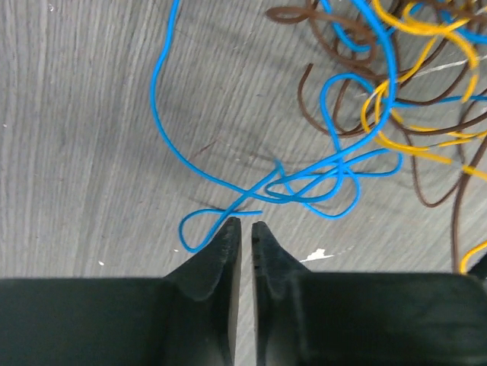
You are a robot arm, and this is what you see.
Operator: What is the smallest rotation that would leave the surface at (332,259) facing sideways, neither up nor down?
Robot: 90°
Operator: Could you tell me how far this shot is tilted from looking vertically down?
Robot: 30°
